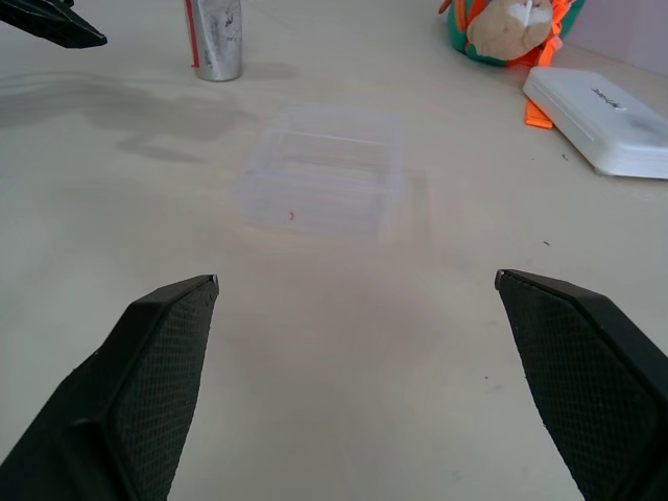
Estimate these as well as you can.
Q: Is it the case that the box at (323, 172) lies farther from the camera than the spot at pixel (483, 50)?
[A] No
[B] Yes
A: [A]
